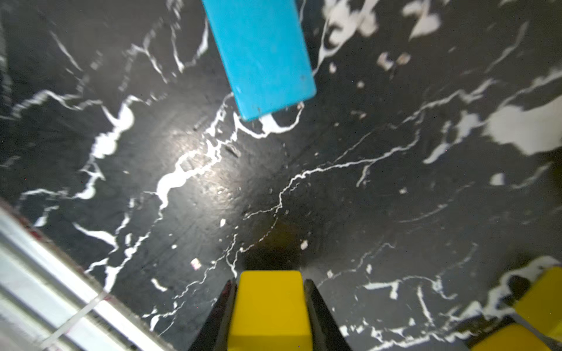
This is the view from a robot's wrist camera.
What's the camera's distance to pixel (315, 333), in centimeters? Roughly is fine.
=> Depth: 7 cm.
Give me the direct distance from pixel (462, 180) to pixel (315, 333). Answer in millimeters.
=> Looks like 93 mm.
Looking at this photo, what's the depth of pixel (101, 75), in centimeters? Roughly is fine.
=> Approximately 8 cm.
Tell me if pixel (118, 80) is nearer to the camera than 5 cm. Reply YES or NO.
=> NO
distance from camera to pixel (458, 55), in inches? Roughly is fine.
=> Roughly 3 in from the viewpoint.
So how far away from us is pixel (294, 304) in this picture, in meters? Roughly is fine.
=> Depth: 0.08 m.
